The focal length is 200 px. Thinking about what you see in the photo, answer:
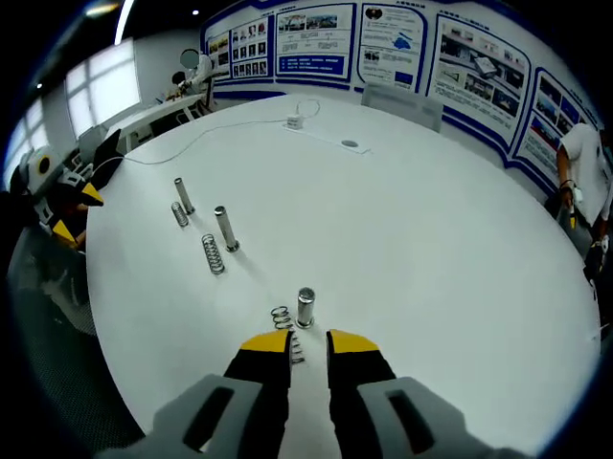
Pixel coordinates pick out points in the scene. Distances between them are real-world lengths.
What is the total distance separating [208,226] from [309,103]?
2.610ft

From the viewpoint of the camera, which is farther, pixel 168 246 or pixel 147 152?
pixel 147 152

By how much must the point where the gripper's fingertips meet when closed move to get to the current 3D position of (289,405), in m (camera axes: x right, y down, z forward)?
(-0.020, 0.072, -0.007)

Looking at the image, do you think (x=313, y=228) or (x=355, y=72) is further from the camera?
(x=355, y=72)

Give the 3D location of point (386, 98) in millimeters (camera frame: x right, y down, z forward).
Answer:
(384, -700, 790)

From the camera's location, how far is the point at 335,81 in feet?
5.850

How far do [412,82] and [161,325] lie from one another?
222.2cm

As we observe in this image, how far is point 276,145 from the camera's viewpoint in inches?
16.30

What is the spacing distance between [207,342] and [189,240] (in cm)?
13.4

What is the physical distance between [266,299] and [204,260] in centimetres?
8.9

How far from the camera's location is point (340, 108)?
72.4 cm

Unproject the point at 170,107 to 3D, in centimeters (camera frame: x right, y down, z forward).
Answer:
(-136.3, -127.1, 132.4)

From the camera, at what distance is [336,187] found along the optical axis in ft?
1.013

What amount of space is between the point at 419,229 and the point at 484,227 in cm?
17.3

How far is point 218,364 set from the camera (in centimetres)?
13.6

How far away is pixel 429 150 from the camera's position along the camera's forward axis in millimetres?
491

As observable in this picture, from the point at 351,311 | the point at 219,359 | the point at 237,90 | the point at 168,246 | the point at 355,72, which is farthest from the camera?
the point at 237,90

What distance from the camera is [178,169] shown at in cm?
34.9

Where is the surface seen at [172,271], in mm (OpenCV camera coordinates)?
(-159, 40, 194)

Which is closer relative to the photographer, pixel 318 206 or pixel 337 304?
pixel 337 304

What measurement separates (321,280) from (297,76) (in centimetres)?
277.3

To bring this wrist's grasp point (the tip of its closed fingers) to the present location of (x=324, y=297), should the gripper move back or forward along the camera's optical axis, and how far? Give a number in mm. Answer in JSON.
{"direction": "forward", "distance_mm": 61}

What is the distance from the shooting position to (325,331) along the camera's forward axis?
164 mm

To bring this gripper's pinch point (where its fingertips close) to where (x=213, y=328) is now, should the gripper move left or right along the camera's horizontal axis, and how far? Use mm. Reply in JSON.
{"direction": "left", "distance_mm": 94}

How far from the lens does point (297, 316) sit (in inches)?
6.80

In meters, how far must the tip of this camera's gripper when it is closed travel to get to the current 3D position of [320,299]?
0.061

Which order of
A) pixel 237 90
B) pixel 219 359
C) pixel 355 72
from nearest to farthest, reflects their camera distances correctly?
1. pixel 219 359
2. pixel 355 72
3. pixel 237 90
